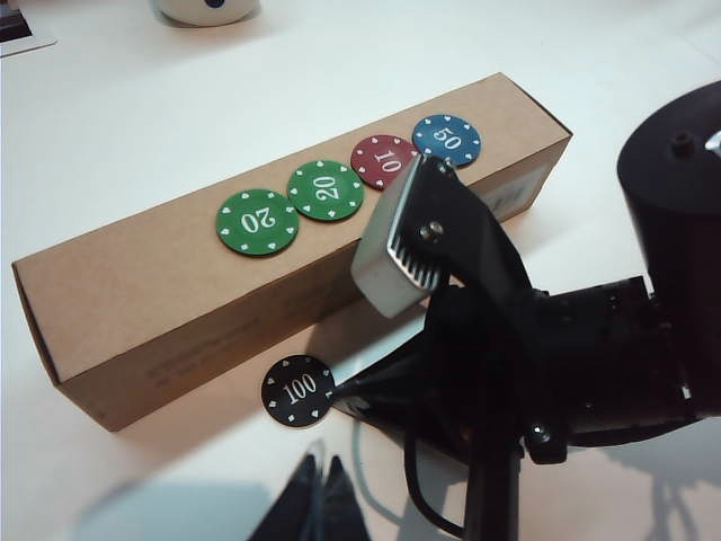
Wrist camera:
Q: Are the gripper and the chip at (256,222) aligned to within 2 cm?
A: No
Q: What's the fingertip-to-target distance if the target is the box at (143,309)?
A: About 14.9 cm
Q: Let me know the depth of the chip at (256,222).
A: About 24.0 cm
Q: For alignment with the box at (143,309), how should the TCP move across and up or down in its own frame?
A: Left by 8.6 cm / down by 3.8 cm
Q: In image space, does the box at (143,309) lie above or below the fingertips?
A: Above
